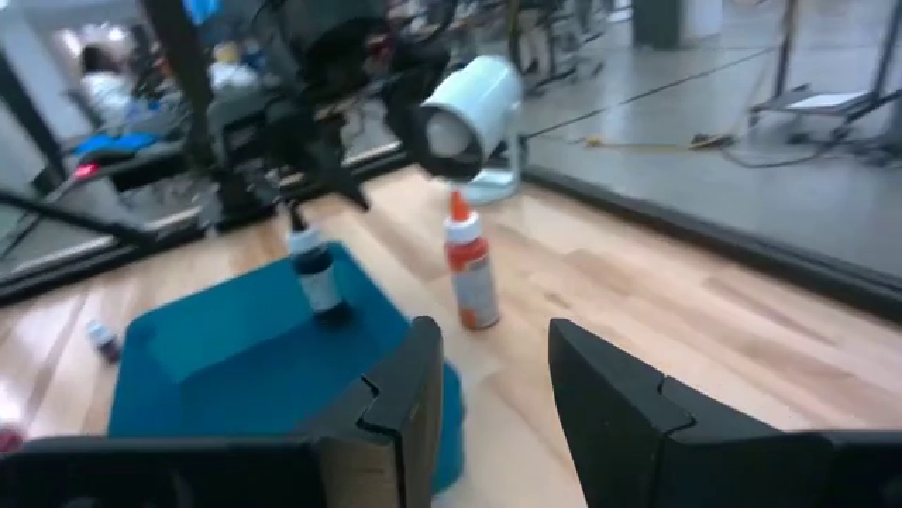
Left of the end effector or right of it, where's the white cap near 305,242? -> Looks like left.
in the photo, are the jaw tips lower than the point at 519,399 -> No.
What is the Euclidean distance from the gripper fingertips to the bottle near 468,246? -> Something like 24.3 centimeters.
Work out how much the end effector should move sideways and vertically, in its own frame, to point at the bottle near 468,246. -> You'd move 0.1 centimeters right and 6.0 centimeters down.
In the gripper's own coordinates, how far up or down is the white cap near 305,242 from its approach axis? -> It's 6.8 centimeters down in the gripper's frame.
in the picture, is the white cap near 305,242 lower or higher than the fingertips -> The white cap near 305,242 is higher in the picture.
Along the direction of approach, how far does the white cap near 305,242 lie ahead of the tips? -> It's 27.1 centimeters.
